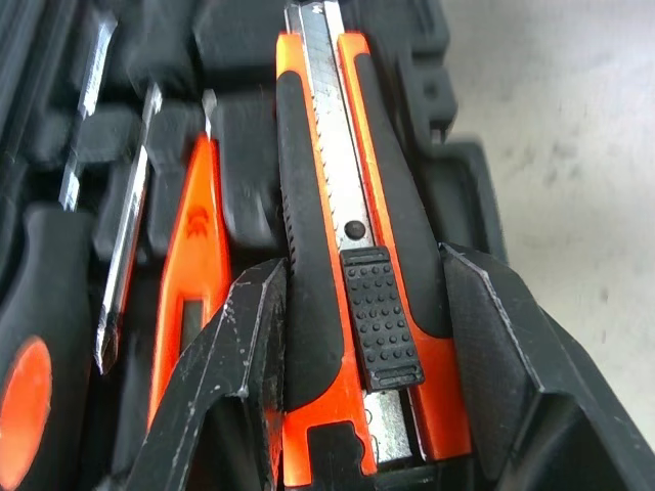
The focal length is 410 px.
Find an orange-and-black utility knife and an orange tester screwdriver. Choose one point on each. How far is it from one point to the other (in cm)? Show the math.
Orange-and-black utility knife: at (374, 393), depth ≈ 8.1 cm
Orange tester screwdriver: at (197, 280), depth ≈ 10.4 cm
Difference in the image plane ≈ 4.8 cm
Depth difference = 10.4 - 8.1 = 2.3 cm
Distance = sqrt(difference in the image plane^2 + depth difference^2) = sqrt(4.8^2 + 2.3^2) = 5.3 cm
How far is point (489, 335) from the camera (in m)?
0.067
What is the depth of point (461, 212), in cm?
10.6
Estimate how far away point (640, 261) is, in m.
0.120
